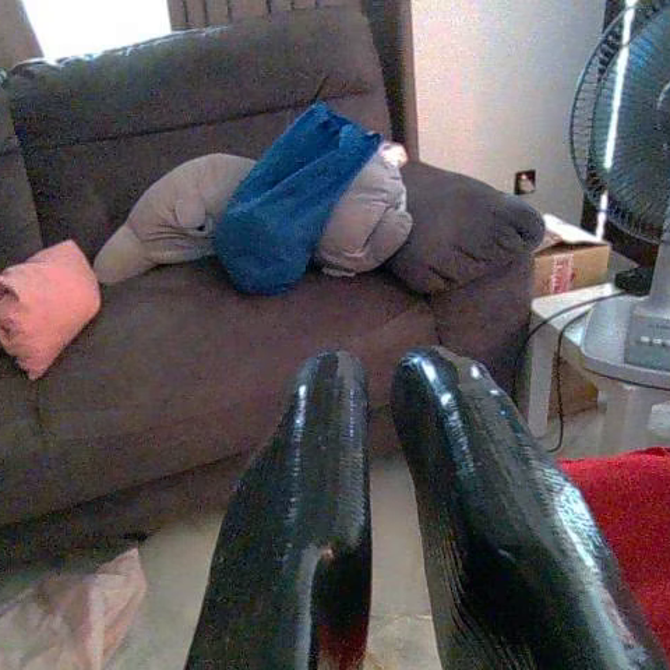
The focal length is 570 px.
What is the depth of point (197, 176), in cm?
114.5
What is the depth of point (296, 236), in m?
0.979
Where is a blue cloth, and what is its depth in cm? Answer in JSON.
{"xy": [270, 231], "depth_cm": 96.2}
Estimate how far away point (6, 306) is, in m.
0.900
